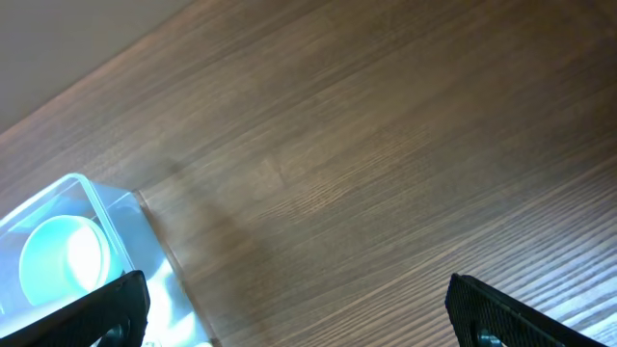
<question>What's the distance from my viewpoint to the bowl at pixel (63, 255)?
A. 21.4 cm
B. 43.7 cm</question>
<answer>B</answer>
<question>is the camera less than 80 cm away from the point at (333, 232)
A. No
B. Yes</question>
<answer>B</answer>
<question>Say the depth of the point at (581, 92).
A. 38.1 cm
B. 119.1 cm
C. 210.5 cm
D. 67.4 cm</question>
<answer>A</answer>
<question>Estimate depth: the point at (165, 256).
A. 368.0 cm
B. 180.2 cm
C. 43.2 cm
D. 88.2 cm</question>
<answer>C</answer>
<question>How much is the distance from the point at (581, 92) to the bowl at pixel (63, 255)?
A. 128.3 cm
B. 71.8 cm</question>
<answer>B</answer>
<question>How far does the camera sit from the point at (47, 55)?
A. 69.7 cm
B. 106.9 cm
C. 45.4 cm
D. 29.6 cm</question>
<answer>C</answer>
